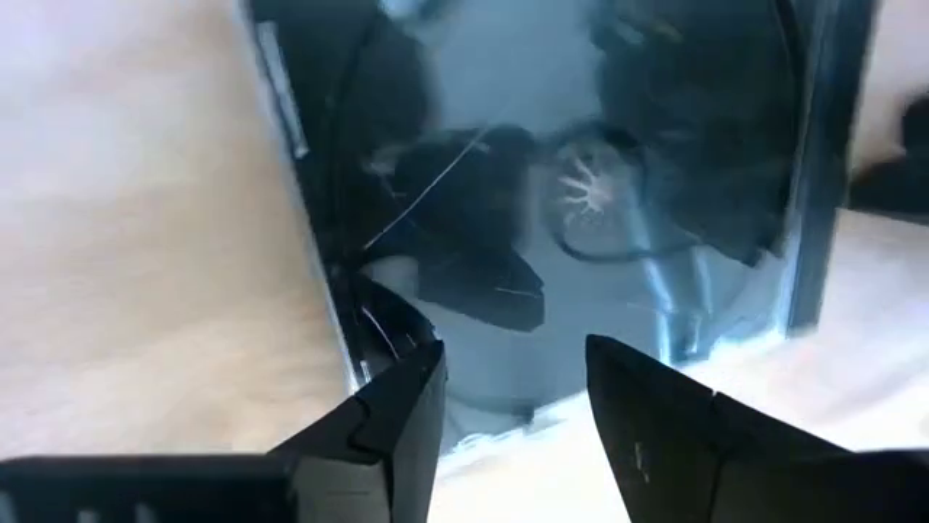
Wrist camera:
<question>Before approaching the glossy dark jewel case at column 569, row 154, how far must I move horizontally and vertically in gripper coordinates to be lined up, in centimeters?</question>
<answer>right by 1.2; up by 4.3</answer>
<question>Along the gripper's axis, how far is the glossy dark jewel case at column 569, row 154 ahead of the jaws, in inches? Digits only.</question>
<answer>0.4</answer>
